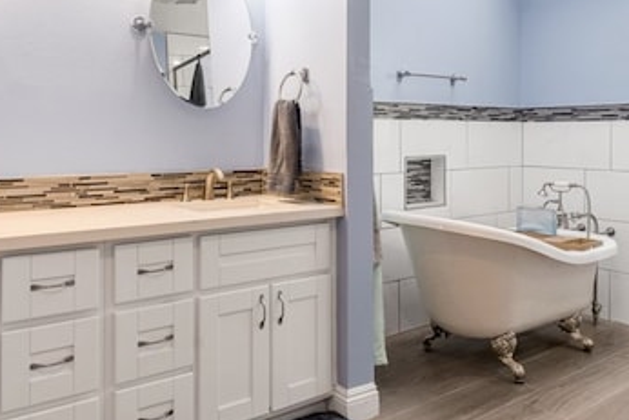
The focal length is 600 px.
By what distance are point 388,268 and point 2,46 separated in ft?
7.27

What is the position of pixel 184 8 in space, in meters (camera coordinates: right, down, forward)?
(-0.58, -0.89, 2.55)

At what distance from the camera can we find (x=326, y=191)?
2507 millimetres

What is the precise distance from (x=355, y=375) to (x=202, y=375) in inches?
26.4

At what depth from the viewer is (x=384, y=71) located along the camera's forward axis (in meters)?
3.31

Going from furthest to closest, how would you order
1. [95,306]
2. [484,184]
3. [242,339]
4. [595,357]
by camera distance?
[484,184], [595,357], [242,339], [95,306]

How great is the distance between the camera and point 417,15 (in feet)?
11.3

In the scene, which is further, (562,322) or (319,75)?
(562,322)

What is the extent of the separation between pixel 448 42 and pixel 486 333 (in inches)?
68.6

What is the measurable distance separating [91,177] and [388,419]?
1.55m

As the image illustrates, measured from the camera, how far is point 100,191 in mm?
2405

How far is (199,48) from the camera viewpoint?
103 inches

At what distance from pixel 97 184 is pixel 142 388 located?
85 cm

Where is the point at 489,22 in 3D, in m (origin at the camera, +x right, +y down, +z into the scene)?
(1.15, -1.23, 3.86)

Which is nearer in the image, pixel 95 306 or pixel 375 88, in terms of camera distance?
pixel 95 306

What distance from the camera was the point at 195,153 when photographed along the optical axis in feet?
8.75

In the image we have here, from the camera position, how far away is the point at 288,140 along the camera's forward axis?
2.49 m

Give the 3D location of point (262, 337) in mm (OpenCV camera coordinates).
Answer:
(-196, 468, 2277)

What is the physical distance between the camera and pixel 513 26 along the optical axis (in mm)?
4036

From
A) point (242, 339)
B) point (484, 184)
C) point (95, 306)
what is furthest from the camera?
point (484, 184)

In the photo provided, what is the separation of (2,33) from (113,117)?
514 millimetres

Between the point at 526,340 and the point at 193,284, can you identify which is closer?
the point at 193,284

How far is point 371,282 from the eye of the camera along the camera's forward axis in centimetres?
256
